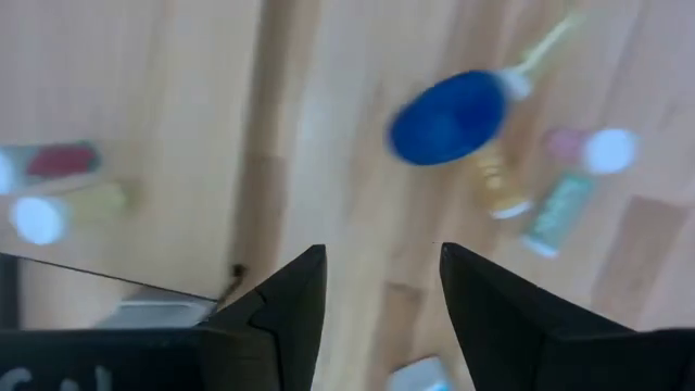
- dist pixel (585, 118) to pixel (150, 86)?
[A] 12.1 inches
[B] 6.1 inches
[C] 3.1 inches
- [A]
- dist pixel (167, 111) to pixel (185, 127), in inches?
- 0.6 inches
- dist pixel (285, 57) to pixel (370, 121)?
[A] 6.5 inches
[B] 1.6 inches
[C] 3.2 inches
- [C]
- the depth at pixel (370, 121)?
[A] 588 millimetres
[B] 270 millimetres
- [B]
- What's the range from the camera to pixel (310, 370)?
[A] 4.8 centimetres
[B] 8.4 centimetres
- [B]
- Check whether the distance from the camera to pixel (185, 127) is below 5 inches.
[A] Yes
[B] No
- [B]
